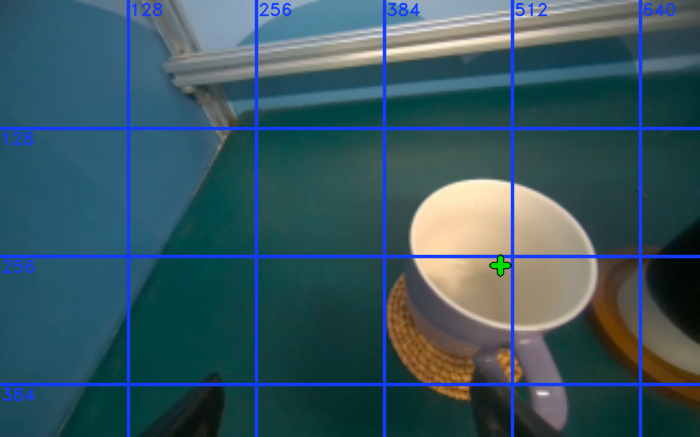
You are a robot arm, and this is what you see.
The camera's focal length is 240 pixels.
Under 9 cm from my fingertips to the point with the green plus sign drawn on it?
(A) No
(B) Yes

(A)

